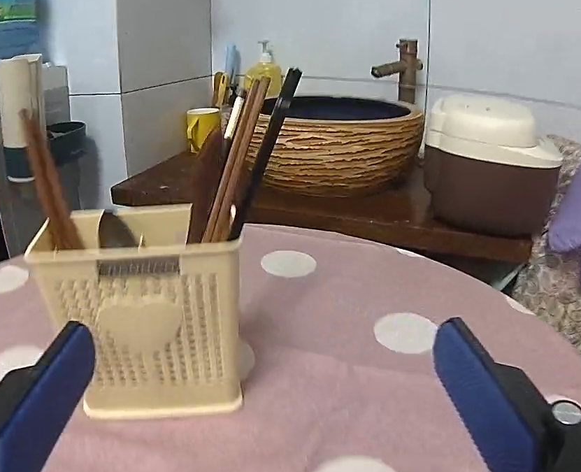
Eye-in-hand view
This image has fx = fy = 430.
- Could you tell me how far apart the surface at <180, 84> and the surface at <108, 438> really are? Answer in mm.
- 890 mm
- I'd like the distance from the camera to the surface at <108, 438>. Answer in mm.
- 285 mm
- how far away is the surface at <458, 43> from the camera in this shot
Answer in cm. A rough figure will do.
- 91 cm
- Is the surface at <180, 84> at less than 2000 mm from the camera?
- Yes
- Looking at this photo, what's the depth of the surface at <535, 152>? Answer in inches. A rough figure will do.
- 21 in
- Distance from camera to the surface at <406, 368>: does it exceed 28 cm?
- Yes
